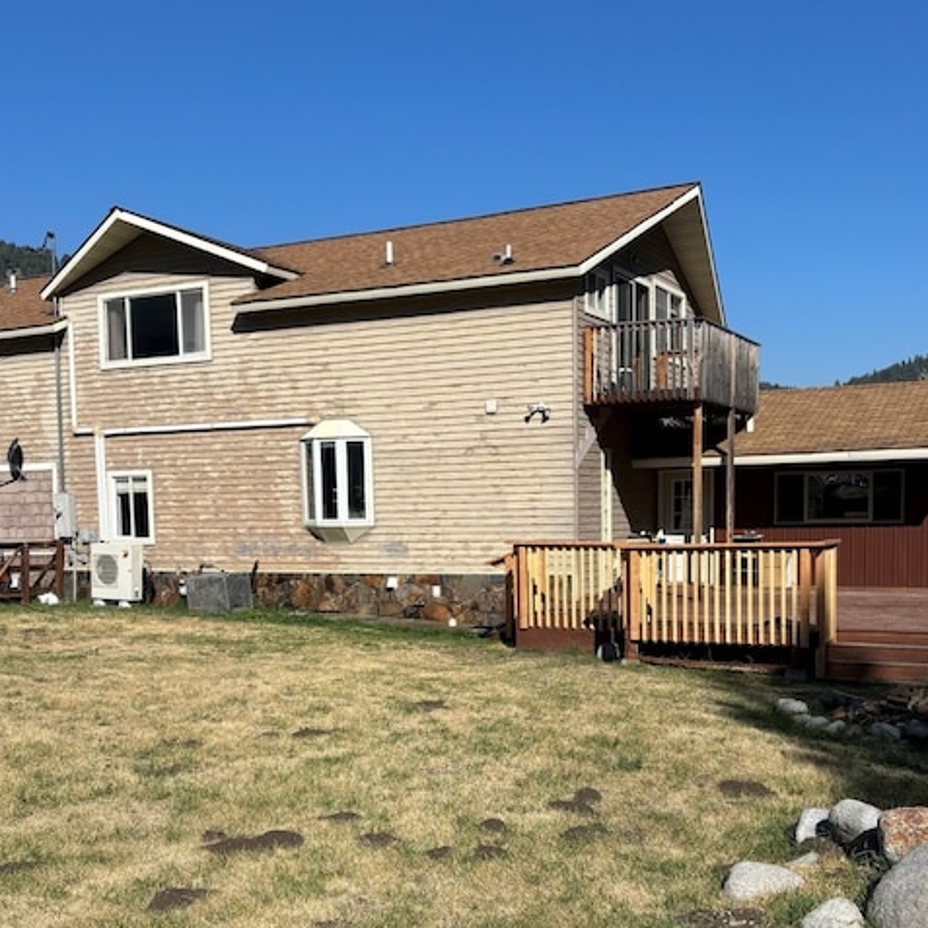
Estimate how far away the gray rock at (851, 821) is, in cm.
634.4
